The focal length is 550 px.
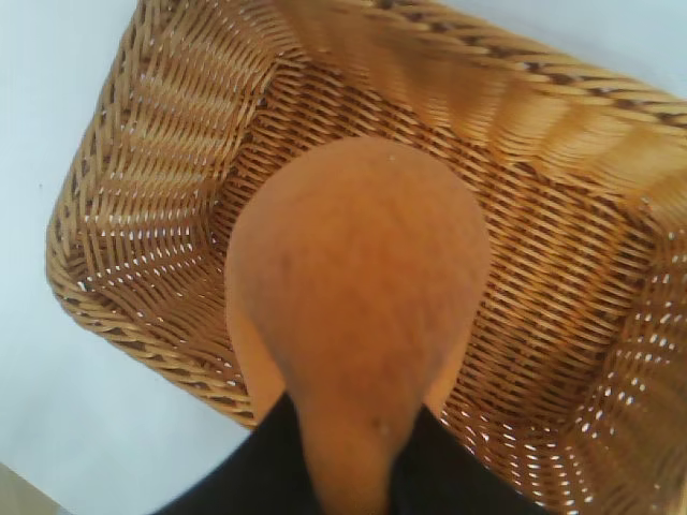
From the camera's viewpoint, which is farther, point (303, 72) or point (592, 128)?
point (303, 72)

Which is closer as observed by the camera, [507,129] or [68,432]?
[507,129]

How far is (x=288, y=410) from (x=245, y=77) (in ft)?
0.77

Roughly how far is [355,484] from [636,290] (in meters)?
0.23

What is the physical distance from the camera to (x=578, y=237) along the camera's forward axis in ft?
0.88

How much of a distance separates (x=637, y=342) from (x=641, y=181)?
0.08 m

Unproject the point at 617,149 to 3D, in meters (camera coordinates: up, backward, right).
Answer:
(0.038, -0.219, 0.107)

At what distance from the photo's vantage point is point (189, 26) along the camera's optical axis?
0.808 ft

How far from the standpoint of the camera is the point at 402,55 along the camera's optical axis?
0.23 meters

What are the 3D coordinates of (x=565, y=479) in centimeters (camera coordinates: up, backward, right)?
(-10.3, -24.5, 9.6)

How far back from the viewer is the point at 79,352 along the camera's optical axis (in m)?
0.35

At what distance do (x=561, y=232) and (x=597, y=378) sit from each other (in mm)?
73

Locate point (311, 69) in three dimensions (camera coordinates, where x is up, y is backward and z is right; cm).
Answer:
(9.4, -29.4, -1.9)

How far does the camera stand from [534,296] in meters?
0.28

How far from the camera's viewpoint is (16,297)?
0.35 meters

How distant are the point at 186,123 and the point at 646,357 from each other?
0.24 metres

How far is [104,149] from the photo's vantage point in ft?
0.80

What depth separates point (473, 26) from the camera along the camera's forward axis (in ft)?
0.67

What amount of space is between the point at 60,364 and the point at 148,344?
0.485 ft

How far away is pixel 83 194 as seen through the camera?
0.24 meters
